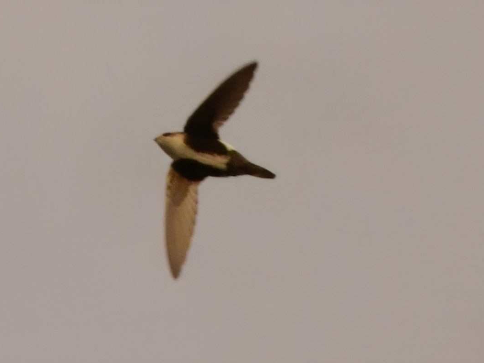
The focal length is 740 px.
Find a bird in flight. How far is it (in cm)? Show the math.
Location: (201, 161)
Edges: (173, 276), (249, 63)
Span in the image = sqrt((249 - 173)^2 + (276 - 63)^2) = 226 px
True span ≈ 25.0 cm
Distance = focal length * true span / span in the image = 740 * 25.0 / 226 = 81.9 cm
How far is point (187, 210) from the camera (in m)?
0.861
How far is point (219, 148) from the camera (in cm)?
82.2
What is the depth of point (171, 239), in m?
0.854
